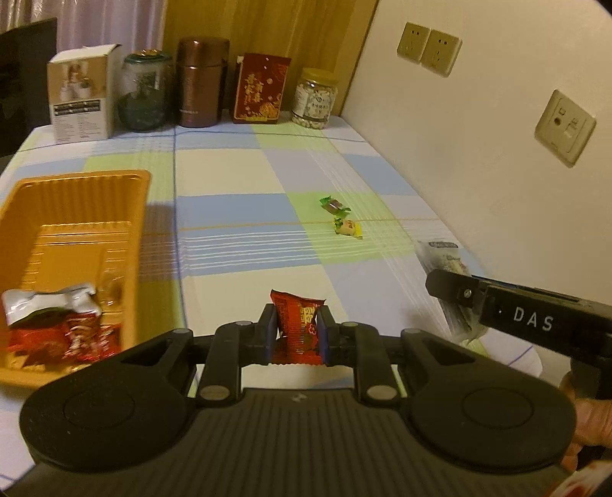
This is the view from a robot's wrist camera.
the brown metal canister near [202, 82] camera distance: 0.49 metres
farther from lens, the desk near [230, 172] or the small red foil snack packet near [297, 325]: The desk
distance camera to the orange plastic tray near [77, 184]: 0.28 metres
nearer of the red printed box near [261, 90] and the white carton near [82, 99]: The white carton
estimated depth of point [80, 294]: 0.23 metres
